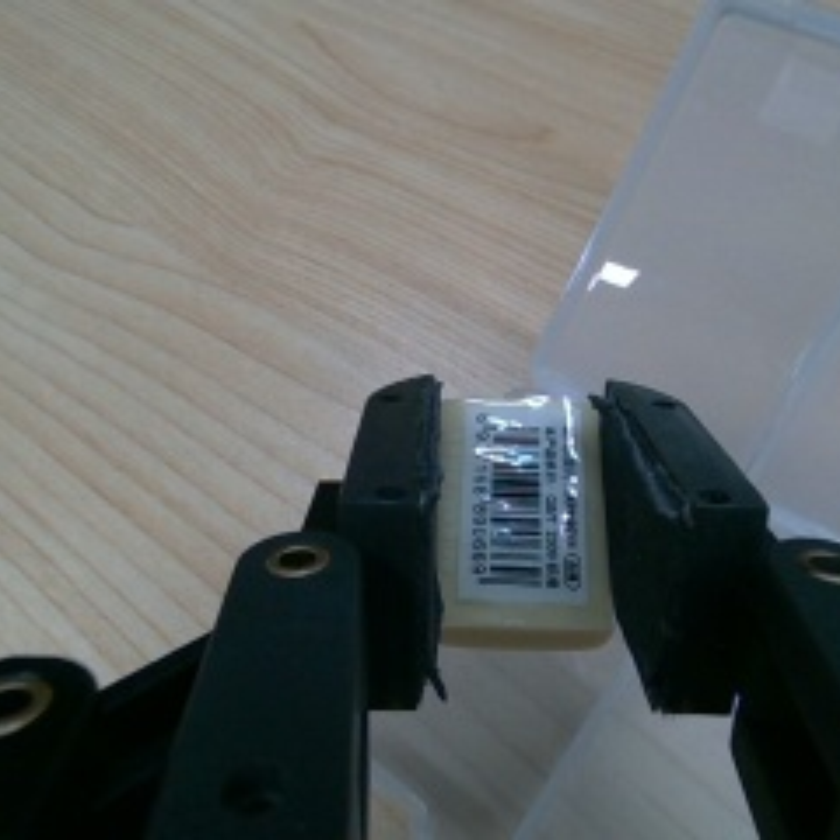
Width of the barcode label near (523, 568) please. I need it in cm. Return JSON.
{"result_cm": 1.4}
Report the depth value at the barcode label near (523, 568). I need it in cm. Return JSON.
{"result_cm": 9.2}
